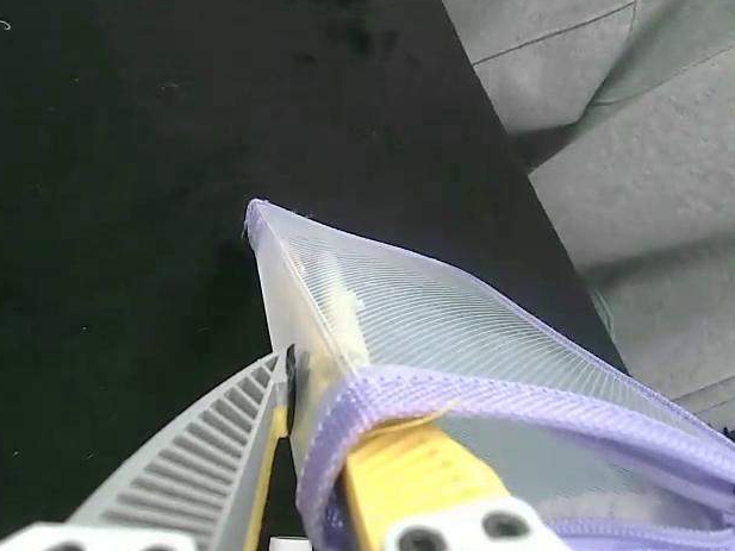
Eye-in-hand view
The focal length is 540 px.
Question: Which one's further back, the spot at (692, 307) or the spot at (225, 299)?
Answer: the spot at (692, 307)

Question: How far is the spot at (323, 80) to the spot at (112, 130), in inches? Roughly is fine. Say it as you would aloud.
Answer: six inches

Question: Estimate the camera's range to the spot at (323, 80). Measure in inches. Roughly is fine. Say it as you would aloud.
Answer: fifteen inches

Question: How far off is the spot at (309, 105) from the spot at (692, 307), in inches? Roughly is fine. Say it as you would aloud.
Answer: twenty inches

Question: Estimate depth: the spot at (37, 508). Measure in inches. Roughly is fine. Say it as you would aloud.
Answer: nine inches

